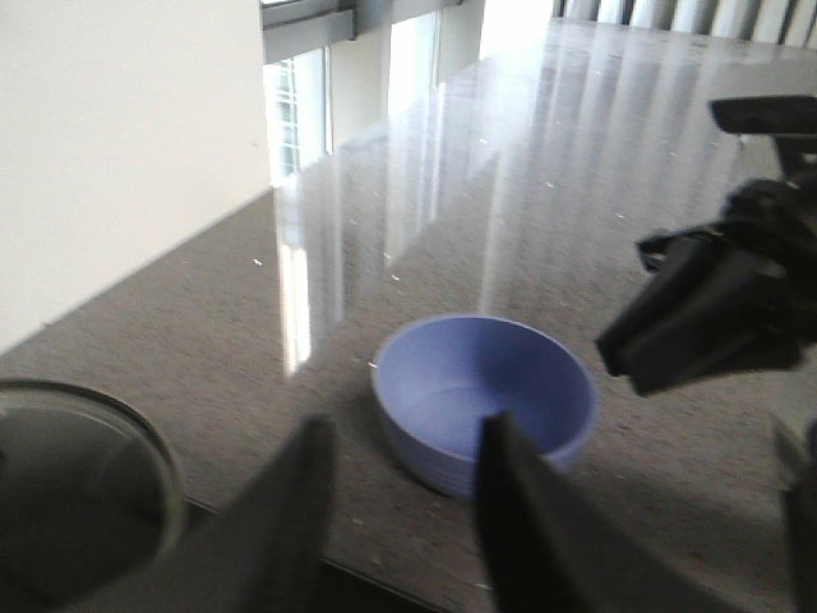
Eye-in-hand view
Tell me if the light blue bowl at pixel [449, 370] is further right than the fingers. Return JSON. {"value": true}
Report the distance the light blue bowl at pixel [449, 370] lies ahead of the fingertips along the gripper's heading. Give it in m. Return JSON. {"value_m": 0.328}
